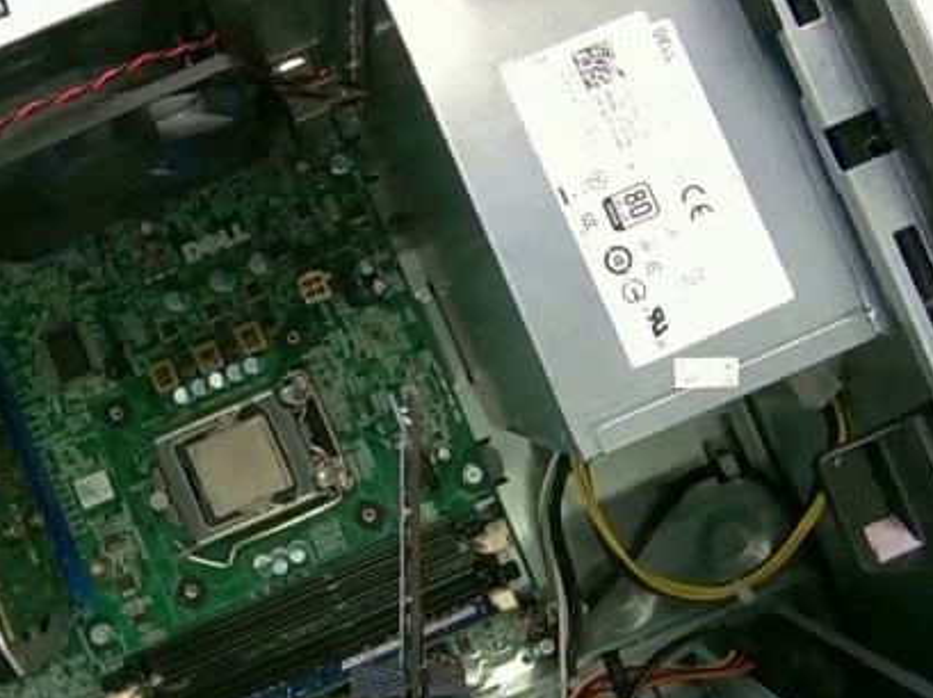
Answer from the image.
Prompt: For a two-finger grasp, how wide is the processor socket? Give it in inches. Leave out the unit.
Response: 1.9

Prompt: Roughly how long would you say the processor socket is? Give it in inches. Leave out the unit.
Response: 2.7

